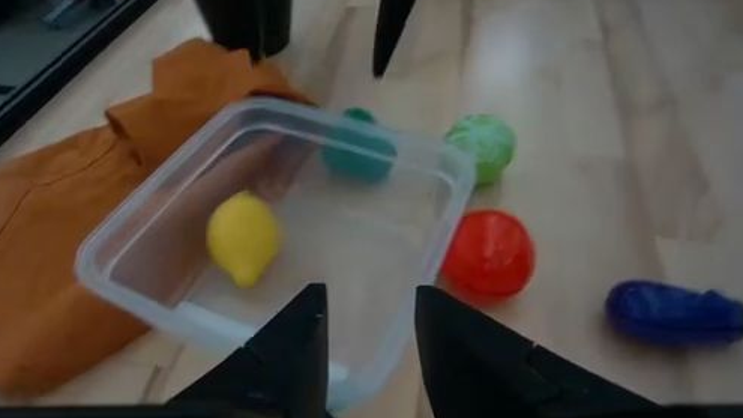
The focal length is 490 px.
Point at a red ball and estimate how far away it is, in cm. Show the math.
Position in the image: (491, 254)
Edge pixels: (475, 296), (510, 215)
Size in pixels = √((510 − 475)² + (296 − 215)²) = 88 px
Physical size ≈ 5.2 cm
Depth = focal length × physical size / size in pixels = 490 × 5.2 / 88 = 29.0 cm
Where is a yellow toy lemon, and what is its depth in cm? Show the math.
Position in the image: (243, 224)
Edge pixels: (216, 208), (269, 261)
Size in pixels = √((269 − 216)² + (261 − 208)²) = 75 px
Physical size ≈ 4.6 cm
Depth = focal length × physical size / size in pixels = 490 × 4.6 / 75 = 30.1 cm
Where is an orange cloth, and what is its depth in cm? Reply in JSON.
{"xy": [11, 327], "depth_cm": 28.9}
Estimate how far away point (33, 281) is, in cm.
31.2
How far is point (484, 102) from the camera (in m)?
0.43
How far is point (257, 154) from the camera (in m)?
0.34
